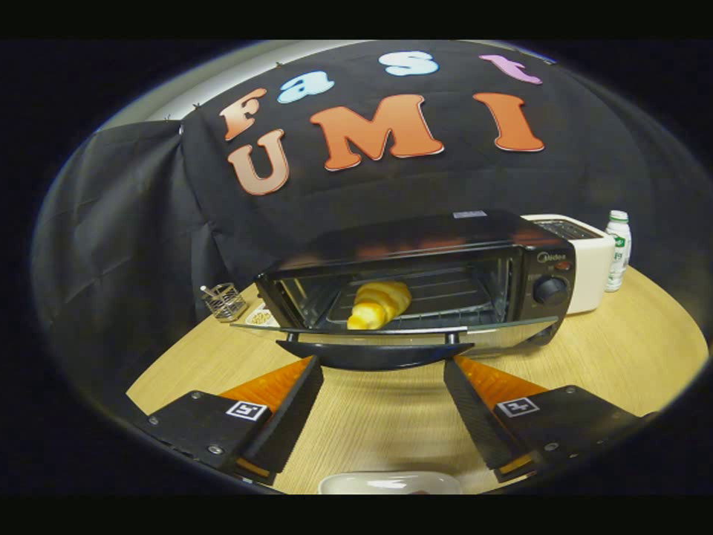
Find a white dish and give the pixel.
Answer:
[388, 484]

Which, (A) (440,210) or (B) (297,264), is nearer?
(B) (297,264)

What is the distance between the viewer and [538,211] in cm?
59.4

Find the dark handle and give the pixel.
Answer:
(376, 354)

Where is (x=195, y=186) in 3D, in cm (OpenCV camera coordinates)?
(-80.3, -46.1, 93.7)

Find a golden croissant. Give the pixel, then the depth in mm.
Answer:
(379, 303), 316 mm

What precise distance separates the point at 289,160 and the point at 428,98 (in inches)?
20.39

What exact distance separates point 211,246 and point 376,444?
119.2 centimetres

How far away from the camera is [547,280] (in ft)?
0.607

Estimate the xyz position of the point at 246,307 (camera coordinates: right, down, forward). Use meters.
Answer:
(-0.342, 0.135, 0.684)

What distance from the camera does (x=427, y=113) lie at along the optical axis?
0.552m

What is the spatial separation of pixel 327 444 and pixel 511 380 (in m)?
0.244

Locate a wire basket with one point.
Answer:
[224,301]

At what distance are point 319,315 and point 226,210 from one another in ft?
2.862

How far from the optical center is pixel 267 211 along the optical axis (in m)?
0.905

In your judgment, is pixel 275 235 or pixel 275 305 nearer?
pixel 275 305

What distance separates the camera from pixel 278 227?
36.71 inches

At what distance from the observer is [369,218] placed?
0.800 m

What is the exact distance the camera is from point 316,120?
2.145 feet

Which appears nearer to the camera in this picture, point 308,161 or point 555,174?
point 555,174

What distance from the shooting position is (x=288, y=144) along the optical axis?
0.727 m

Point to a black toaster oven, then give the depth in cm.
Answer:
(532, 253), 18.2 cm

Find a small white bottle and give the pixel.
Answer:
(619, 249)
